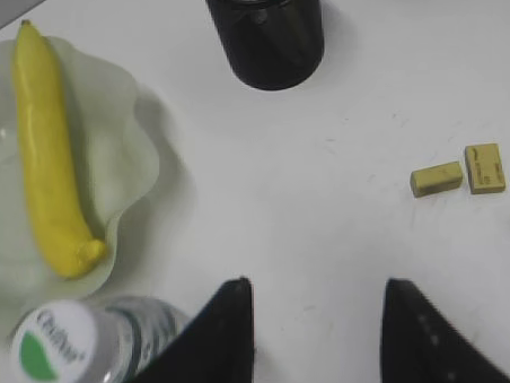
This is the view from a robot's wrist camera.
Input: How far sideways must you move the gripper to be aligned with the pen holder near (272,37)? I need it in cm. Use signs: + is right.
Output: -2.6
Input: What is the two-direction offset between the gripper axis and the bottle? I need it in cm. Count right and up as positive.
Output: -8.0, -4.9
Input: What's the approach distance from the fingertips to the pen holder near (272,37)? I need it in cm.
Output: 28.4
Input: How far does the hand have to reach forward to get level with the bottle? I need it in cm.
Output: 5.5
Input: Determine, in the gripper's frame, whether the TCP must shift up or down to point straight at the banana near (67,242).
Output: down
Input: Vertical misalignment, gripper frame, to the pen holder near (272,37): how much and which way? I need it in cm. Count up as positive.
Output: 2.4
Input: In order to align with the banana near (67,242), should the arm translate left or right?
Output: left
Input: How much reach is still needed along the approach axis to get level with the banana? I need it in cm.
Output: 20.5
